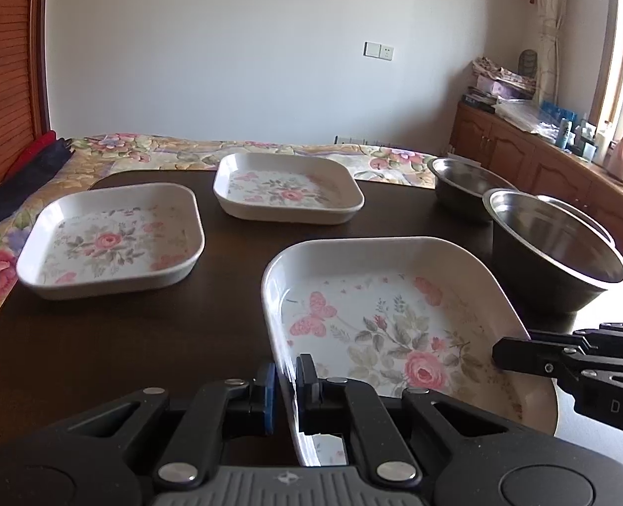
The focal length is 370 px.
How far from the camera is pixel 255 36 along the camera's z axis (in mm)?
1762

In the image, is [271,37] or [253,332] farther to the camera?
[271,37]

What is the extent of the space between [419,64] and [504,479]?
2.343 meters

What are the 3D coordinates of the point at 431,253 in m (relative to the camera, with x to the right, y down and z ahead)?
(0.076, 0.000, 0.229)

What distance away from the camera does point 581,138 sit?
1.446m

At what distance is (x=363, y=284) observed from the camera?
21.4 cm

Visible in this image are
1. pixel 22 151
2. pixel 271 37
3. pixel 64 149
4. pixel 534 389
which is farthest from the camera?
pixel 271 37

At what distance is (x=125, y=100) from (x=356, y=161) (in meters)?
1.407

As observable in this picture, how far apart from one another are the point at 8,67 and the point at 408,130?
2.113m

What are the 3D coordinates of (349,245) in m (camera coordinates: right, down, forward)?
(0.021, -0.004, 0.211)

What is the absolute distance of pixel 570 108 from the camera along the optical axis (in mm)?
1615

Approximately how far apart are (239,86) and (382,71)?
83.2 cm

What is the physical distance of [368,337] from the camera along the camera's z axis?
18.9 cm

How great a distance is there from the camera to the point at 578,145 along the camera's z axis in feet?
4.715

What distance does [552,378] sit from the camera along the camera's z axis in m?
0.159

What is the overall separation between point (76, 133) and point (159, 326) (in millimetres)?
2216

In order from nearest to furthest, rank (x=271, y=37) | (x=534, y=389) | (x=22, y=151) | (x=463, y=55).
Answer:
(x=534, y=389)
(x=22, y=151)
(x=271, y=37)
(x=463, y=55)

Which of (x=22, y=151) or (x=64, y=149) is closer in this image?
(x=22, y=151)

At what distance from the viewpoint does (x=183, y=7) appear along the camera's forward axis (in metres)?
1.591

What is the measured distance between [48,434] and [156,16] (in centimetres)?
216.4

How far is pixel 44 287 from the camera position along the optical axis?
0.653 feet

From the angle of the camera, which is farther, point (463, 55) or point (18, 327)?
point (463, 55)

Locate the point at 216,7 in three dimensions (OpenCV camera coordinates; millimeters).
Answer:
(-480, -1332, 1628)
